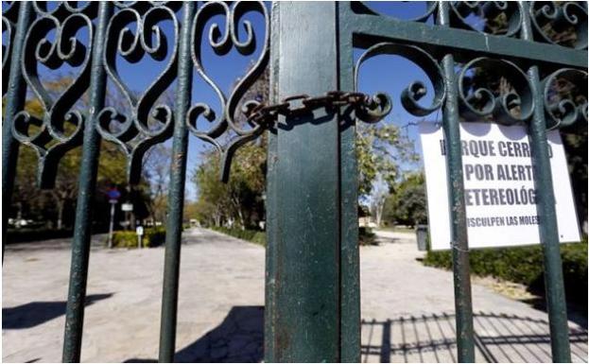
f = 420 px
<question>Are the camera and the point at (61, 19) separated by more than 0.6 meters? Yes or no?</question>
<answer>Yes</answer>
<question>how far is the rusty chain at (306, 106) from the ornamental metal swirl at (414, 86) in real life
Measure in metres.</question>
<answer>0.213 meters</answer>
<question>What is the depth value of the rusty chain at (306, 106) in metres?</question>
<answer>0.772 meters</answer>
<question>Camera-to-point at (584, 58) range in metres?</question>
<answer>0.844 meters</answer>
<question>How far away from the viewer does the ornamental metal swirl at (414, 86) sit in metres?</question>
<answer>0.803 meters</answer>
